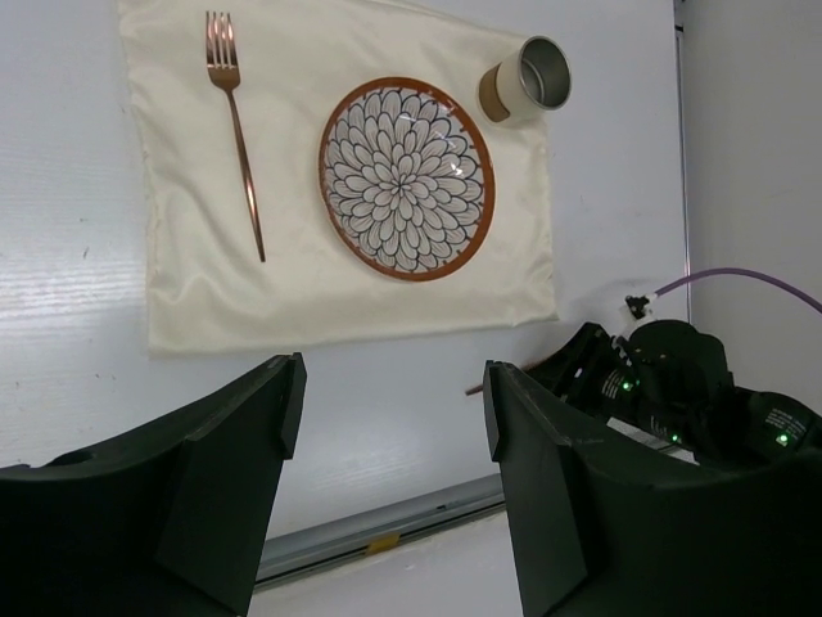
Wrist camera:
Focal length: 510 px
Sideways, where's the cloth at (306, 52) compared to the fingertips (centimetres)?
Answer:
Left by 9.8 centimetres
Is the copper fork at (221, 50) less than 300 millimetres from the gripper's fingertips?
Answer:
Nope
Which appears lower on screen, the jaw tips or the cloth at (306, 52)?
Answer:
The jaw tips
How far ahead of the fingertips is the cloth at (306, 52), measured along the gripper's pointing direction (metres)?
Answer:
0.413 metres
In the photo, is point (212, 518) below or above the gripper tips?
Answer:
Below
